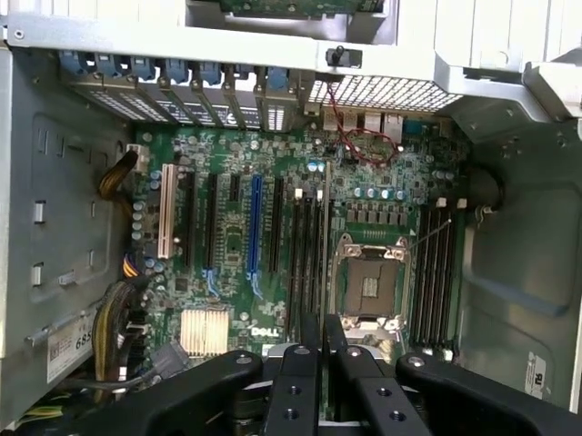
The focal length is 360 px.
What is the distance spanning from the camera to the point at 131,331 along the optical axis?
13.39 inches

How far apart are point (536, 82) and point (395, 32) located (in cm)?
19.1

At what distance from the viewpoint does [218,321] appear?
346mm

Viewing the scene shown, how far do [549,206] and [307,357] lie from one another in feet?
0.78

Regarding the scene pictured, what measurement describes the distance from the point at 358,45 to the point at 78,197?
0.22m

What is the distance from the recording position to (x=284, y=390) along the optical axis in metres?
0.09

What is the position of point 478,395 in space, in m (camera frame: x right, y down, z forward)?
(0.045, 0.042, 0.085)

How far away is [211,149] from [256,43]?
0.16 metres

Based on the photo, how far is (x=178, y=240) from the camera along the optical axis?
0.34m

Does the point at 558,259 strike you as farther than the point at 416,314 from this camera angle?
No

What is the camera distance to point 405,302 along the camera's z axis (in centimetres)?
35.8

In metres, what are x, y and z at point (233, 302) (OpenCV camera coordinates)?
(-0.055, 0.078, 0.346)

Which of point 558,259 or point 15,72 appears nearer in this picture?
point 15,72

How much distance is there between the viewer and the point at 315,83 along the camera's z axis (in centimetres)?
23.4

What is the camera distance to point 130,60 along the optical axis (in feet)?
0.67

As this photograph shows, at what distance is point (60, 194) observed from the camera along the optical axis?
0.777ft

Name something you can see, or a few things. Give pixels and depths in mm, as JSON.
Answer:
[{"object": "processor socket", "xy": [371, 286], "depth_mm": 354}]

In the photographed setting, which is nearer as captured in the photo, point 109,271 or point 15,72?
point 15,72
